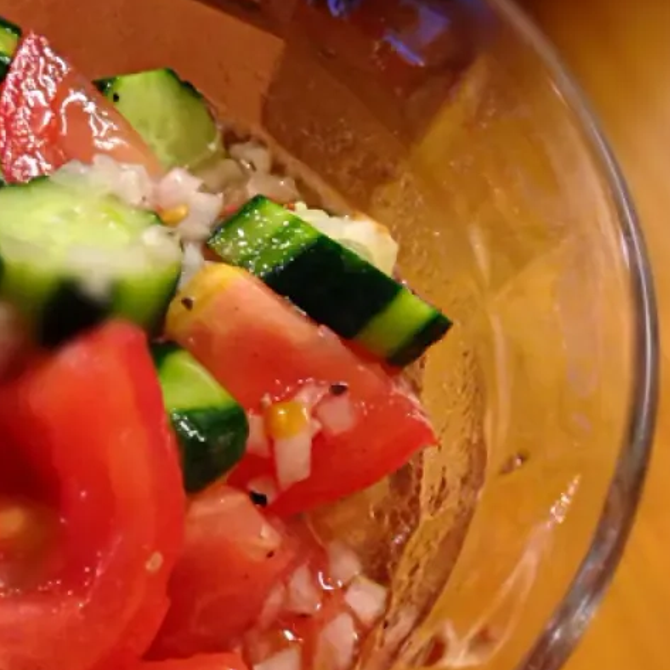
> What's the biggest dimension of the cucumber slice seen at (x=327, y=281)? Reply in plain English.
Measured end to end, the cucumber slice seen at (x=327, y=281) is approximately 2.8 centimetres.
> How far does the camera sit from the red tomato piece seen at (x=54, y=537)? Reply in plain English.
The red tomato piece seen at (x=54, y=537) appears at a camera distance of 23.9 centimetres.
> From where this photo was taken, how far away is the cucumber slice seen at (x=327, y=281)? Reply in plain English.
The range from the camera to the cucumber slice seen at (x=327, y=281) is 25.7 centimetres.
